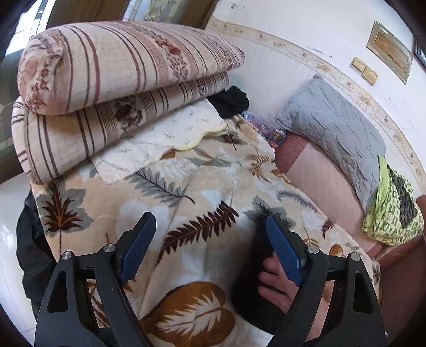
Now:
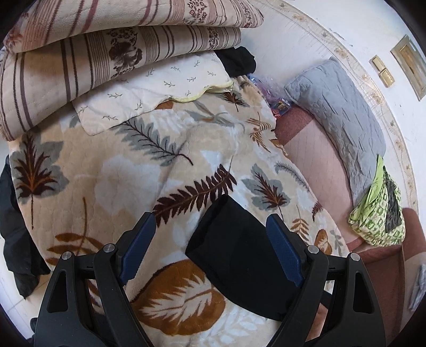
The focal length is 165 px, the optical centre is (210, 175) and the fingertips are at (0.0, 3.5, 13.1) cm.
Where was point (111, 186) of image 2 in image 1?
[129, 224]
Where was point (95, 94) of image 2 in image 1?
[108, 149]
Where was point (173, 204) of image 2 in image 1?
[180, 235]
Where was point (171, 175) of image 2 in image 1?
[177, 213]
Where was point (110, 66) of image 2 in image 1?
[118, 126]
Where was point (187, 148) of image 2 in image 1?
[189, 190]
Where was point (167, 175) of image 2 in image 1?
[174, 214]
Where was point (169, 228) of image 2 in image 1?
[178, 255]
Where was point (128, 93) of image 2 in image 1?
[135, 148]
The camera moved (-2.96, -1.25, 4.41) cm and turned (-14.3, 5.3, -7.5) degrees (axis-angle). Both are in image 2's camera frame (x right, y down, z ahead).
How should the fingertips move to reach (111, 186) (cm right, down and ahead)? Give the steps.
In image 1: (129, 224)
Lens distortion: too large to triangulate
Depth by eye ≈ 18.4 cm
Right of the camera ≈ -12.8 cm
Down from the camera ≈ 1.4 cm
Offset = (right, down, depth) - fingertips = (-12.8, 1.4, 18.4) - (0.0, 3.5, 13.1) = (-12.8, -2.1, 5.3) cm
Between the fingers? no
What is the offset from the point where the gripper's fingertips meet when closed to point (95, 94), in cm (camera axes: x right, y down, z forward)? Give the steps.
In image 1: (108, 149)
Lens distortion: too large to triangulate
Depth by eye ≈ 19.9 cm
Right of the camera ≈ -19.1 cm
Down from the camera ≈ -13.4 cm
Offset = (right, down, depth) - fingertips = (-19.1, -13.4, 19.9) - (0.0, 3.5, 13.1) = (-19.1, -16.9, 6.8) cm
Between the fingers? no
